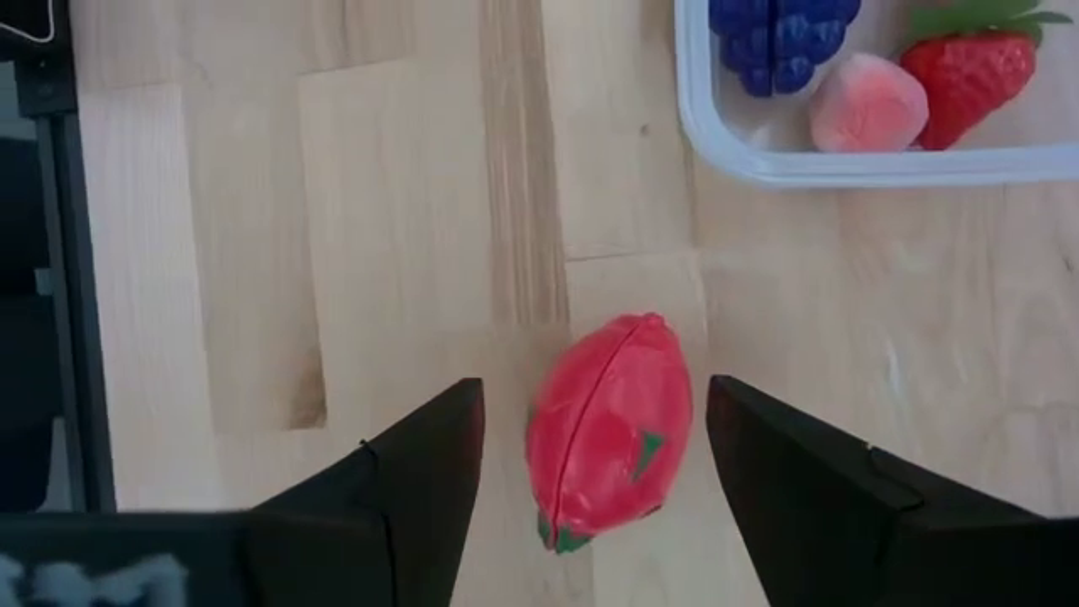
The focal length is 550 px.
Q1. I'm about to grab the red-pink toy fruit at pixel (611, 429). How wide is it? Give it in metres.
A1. Something like 0.049 m.

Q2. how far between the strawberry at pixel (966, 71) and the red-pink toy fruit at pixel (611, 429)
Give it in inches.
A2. Around 5.6 in.

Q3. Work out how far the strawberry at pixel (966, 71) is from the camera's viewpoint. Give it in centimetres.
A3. The strawberry at pixel (966, 71) sits about 15.3 cm away.

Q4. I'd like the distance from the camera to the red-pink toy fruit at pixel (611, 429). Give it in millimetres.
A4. Depth: 147 mm.

